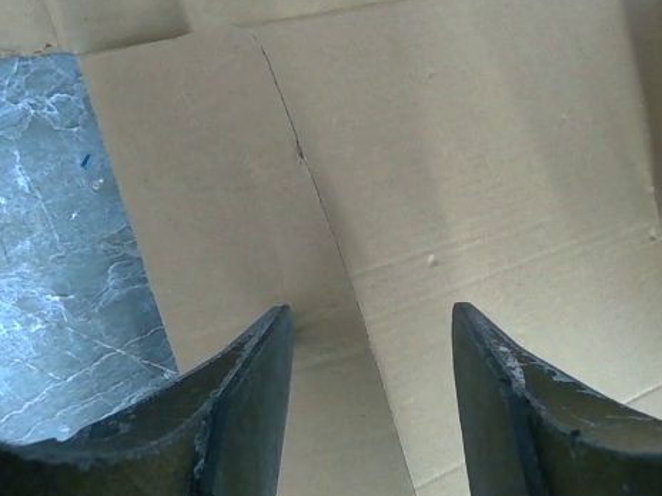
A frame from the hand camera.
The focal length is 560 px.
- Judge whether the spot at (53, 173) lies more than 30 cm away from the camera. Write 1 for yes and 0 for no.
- 0
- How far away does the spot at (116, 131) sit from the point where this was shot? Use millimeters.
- 161 mm, roughly.
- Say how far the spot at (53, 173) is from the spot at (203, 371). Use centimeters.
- Somewhere around 9.8 cm.
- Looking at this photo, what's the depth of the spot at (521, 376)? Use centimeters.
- The spot at (521, 376) sits about 9.0 cm away.
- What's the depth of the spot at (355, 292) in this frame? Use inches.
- That's 7.2 in.
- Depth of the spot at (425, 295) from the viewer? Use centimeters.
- 19.0 cm or so.
